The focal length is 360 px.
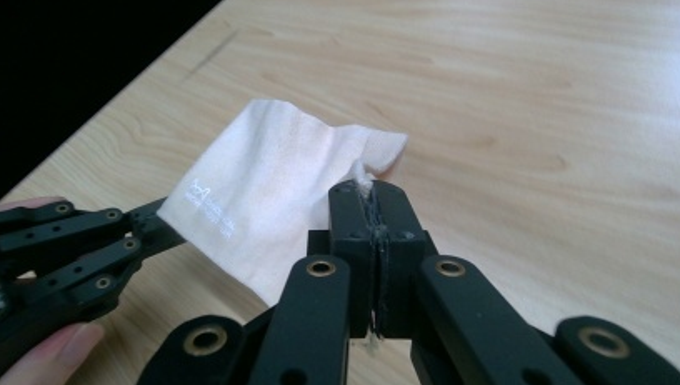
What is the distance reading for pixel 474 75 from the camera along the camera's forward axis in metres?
0.265

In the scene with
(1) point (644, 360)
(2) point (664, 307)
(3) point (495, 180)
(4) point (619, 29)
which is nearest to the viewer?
(1) point (644, 360)

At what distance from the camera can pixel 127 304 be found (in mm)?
238

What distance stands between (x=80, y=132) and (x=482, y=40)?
0.396 metres

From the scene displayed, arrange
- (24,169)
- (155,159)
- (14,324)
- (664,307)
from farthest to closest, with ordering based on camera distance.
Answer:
(24,169) → (155,159) → (664,307) → (14,324)

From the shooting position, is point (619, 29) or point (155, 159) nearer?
point (619, 29)

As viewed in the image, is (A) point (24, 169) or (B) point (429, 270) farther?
(A) point (24, 169)

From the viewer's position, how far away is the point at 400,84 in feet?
0.921

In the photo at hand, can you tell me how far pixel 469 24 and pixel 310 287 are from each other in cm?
30.0

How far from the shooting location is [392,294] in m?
0.078

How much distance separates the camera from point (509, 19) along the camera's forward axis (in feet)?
0.943

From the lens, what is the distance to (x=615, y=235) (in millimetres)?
181

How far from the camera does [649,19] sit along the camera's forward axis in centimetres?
25.0

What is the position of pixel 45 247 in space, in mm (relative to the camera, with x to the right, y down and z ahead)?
(-140, 26, 168)

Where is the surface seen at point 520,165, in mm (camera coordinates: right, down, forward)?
(107, -16, 216)

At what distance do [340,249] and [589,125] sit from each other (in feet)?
0.693

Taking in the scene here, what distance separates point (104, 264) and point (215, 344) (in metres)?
0.144

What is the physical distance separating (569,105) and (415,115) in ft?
0.313

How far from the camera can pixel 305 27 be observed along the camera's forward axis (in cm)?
36.1

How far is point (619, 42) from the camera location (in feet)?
0.807

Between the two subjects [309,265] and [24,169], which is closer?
[309,265]

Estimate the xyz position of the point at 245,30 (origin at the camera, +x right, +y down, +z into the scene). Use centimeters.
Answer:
(-10.3, -17.7, 39.2)

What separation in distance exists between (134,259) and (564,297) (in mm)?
210
